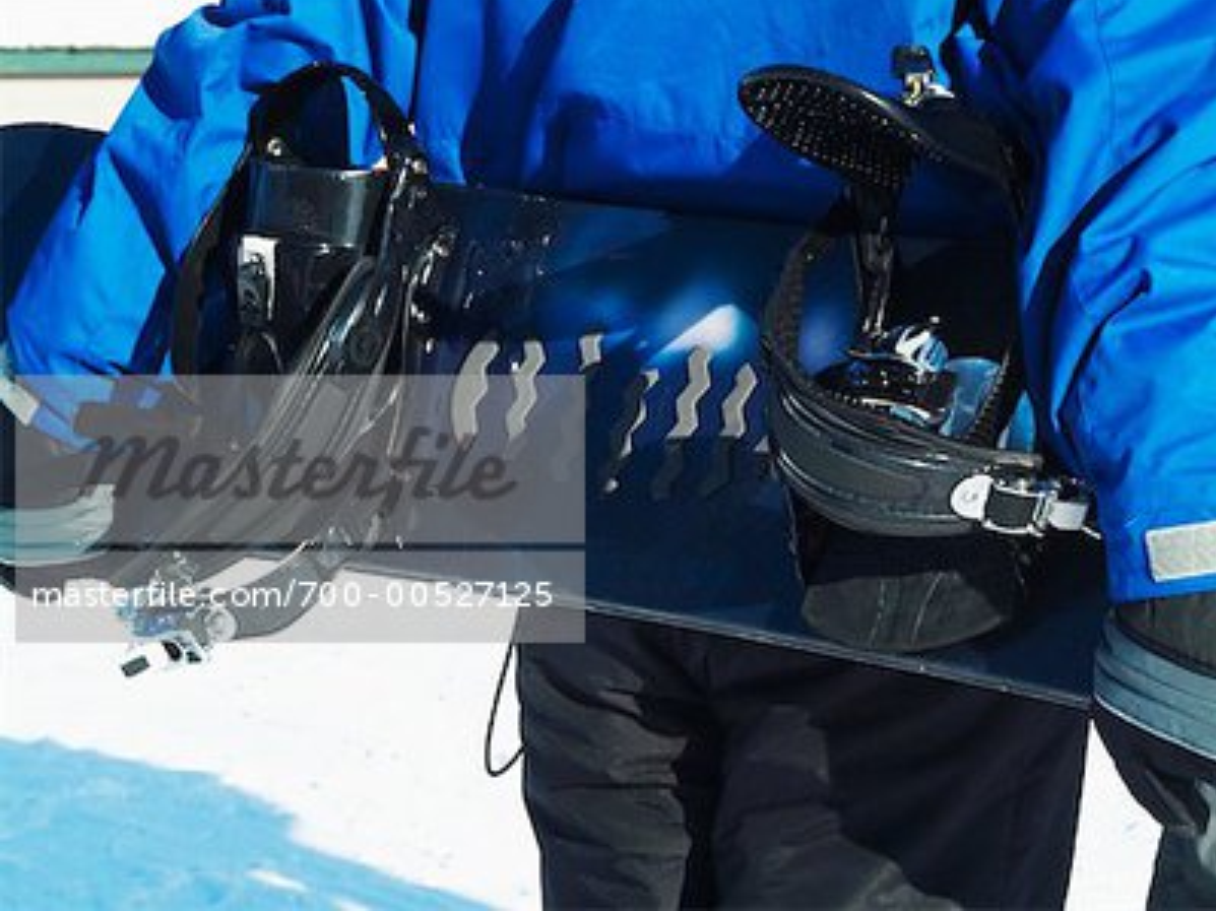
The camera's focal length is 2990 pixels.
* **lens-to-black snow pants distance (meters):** 2.15
